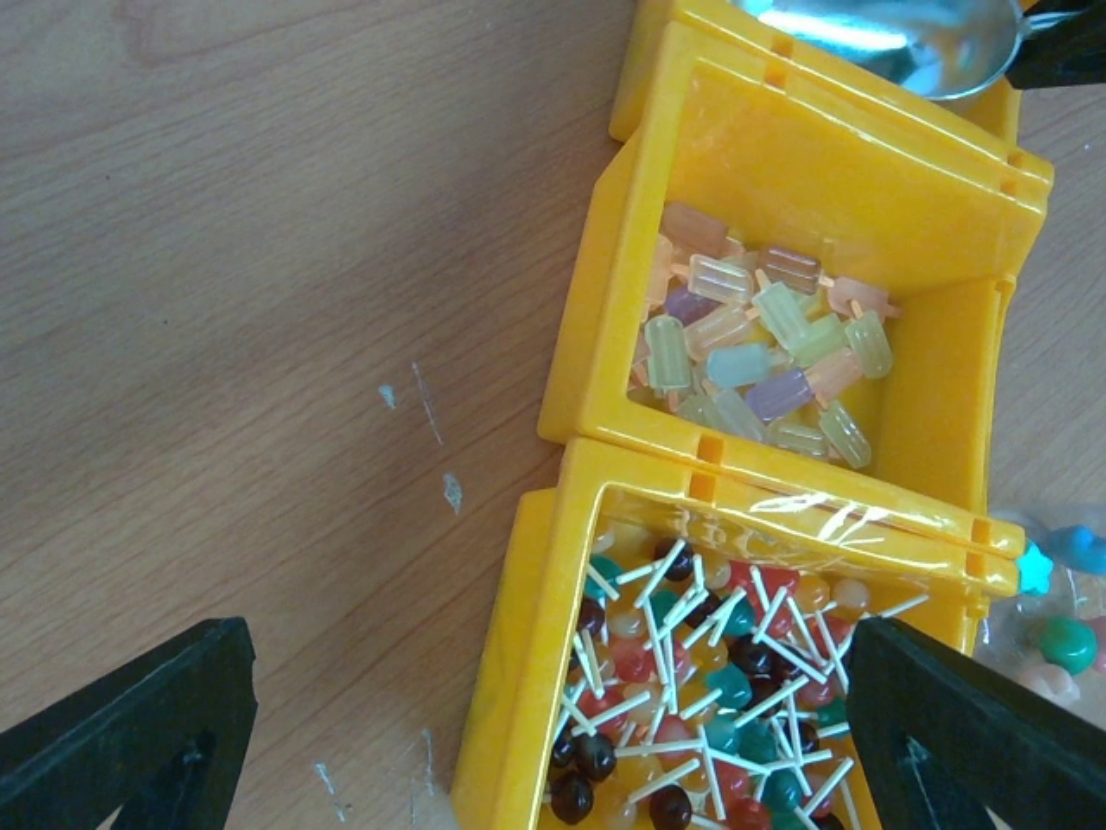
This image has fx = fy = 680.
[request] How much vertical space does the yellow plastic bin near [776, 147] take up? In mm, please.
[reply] ~80 mm.
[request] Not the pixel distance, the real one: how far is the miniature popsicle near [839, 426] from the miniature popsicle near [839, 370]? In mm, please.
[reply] ~23 mm.
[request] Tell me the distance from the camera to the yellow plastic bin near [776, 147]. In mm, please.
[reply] ~218 mm.
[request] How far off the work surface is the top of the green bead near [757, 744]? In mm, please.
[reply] ~19 mm.
